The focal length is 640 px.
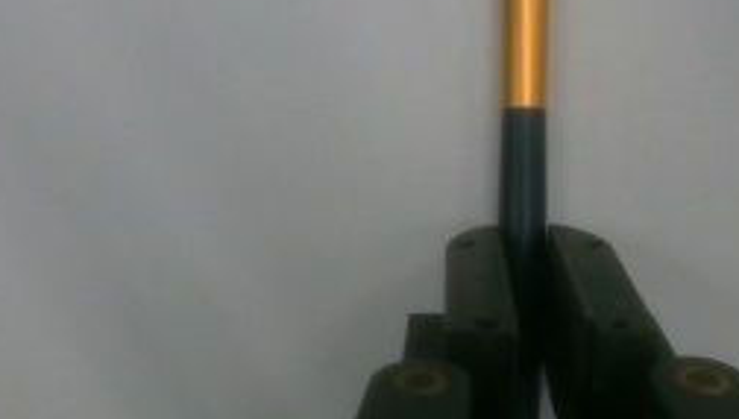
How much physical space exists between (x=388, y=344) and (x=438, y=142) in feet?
0.120

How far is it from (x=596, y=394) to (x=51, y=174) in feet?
0.338

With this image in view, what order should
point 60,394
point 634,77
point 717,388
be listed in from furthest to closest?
point 60,394
point 634,77
point 717,388

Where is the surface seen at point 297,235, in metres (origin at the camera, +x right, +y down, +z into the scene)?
(-0.012, 0.005, 0.115)

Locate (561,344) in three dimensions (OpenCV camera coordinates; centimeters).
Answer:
(2.4, 1.7, 7.7)

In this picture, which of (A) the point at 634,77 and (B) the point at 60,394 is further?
(B) the point at 60,394

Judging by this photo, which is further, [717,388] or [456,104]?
[456,104]

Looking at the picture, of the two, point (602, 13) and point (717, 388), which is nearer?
point (717, 388)

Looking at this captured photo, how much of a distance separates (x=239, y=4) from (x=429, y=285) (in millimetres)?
59

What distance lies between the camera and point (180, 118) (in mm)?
119

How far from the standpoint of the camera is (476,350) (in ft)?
0.222

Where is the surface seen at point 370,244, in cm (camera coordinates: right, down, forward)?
(0.1, 0.6, 11.3)

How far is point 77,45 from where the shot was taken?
0.123m

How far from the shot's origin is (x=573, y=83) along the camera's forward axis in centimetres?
10.6

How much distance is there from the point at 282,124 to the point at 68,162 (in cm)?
4.0

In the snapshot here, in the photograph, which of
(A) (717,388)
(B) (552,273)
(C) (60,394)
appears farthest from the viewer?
(C) (60,394)

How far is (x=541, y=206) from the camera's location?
9.5 cm

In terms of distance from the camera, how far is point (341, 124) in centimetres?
11.4

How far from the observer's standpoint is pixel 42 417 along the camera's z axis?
12.5 centimetres

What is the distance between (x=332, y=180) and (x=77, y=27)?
2.10 inches

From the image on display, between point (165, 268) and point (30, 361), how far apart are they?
0.031 metres

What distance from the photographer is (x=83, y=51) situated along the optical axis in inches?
4.83

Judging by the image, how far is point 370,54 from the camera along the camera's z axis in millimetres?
113
